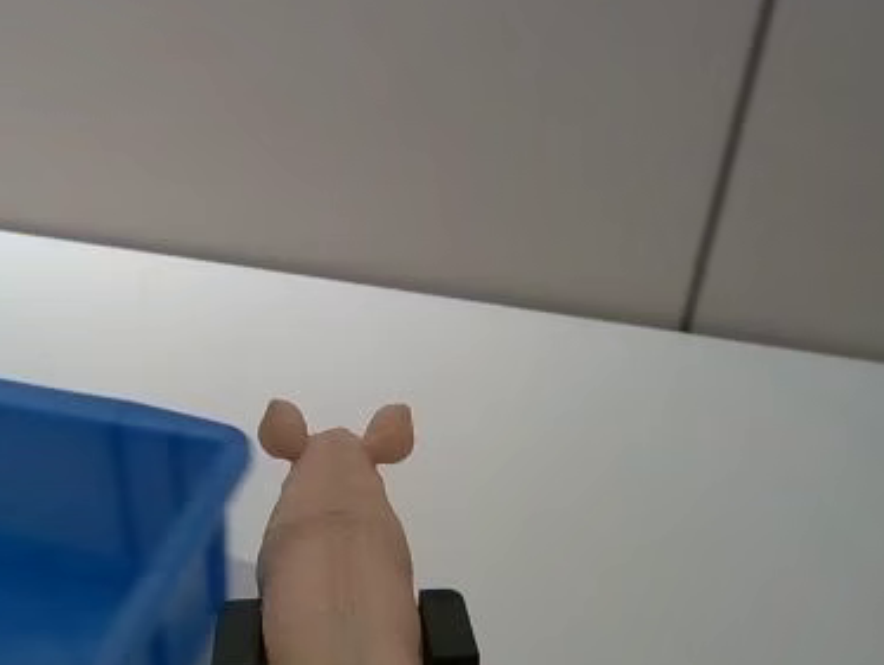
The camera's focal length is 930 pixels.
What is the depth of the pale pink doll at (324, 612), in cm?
16.3
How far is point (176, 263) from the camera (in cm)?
57.9
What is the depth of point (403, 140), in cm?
51.8
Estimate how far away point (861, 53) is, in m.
0.431
